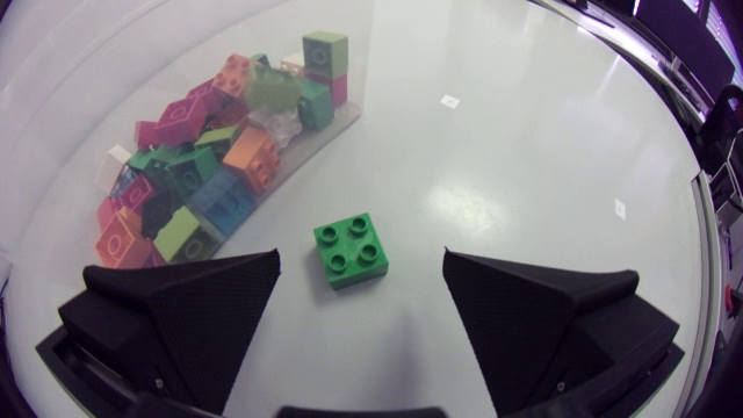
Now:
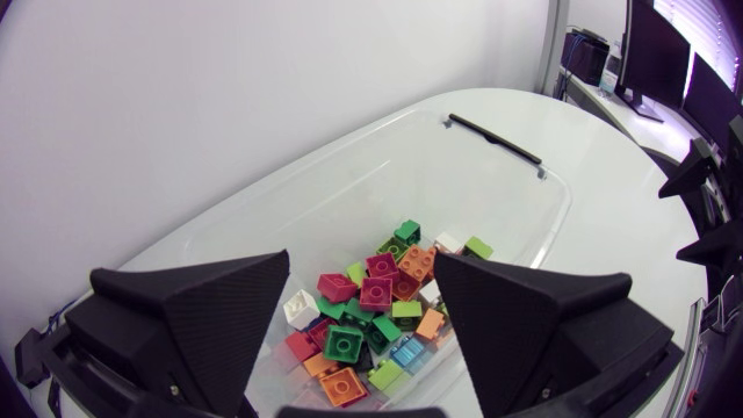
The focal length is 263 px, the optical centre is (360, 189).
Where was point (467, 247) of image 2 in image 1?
[308, 39]
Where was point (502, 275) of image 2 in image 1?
on the gripper
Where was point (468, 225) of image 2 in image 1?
[316, 25]
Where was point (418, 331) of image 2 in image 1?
[226, 160]
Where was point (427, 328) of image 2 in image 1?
[240, 155]
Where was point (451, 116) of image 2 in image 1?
out of view
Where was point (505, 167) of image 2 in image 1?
out of view
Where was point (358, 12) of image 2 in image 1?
out of view
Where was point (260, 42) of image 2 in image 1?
out of view
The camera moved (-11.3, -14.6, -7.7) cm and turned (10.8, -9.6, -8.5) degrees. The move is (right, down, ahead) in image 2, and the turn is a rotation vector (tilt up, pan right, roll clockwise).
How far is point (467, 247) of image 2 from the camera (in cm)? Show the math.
In image 1: (308, 39)
Lens distortion: too large to triangulate
Depth by eye ~ 27.2 cm
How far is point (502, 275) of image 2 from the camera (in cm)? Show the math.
In image 1: it moves with the camera, so can't triangulate
Depth by eye ~ 6.5 cm
